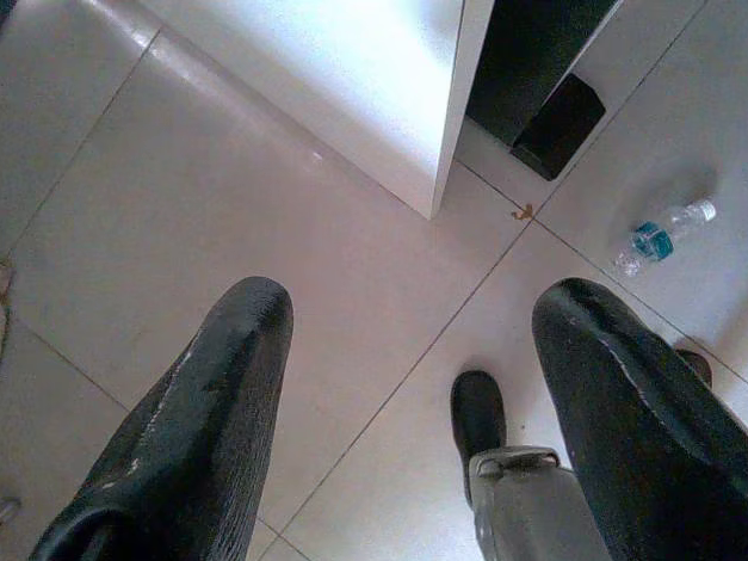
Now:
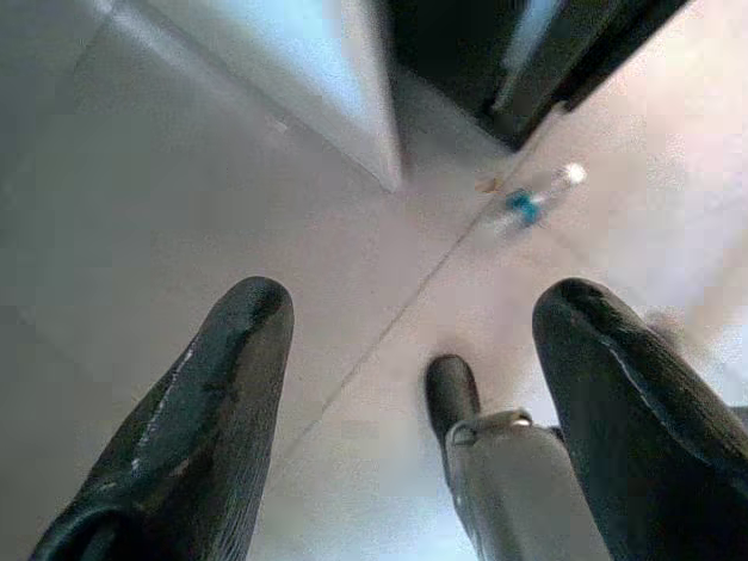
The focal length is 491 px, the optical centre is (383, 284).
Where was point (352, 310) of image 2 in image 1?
[388, 337]
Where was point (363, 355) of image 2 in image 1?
[399, 381]
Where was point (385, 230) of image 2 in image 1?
[421, 257]
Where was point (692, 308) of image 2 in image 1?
[724, 332]
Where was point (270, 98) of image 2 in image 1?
[306, 129]
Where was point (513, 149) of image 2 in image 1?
[548, 179]
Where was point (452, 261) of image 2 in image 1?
[487, 288]
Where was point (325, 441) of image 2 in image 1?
[361, 468]
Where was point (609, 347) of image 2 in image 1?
on the gripper
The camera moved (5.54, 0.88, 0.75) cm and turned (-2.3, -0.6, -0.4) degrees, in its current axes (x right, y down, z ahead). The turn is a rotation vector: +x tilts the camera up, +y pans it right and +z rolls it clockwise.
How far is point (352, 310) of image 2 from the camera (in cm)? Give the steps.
In image 1: (388, 337)
Lens distortion: small
Corrected for the turn = (388, 337) rotated by (2.3, 0.6, 0.4) degrees = (393, 317)
Shift in x = 393 - 352 = 41 px
Pixels from centre = 393 - 383 = 10 px
Depth = (focal length * move right - pixels from centre * move ahead) / shift = (491 * 5.54 - 10 * 0.75) / 41 = (2720.14 - 7.5) / 41 = 2712.64 / 41 = 66.2 cm
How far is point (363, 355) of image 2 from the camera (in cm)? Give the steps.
In image 1: (399, 381)
Lens distortion: small
Corrected for the turn = (399, 381) rotated by (2.3, 0.6, 0.4) degrees = (403, 361)
Shift in x = 403 - 363 = 40 px
Pixels from centre = 403 - 383 = 20 px
Depth = (focal length * move right - pixels from centre * move ahead) / shift = (491 * 5.54 - 20 * 0.75) / 40 = (2720.14 - 15) / 40 = 2705.14 / 40 = 67.6 cm
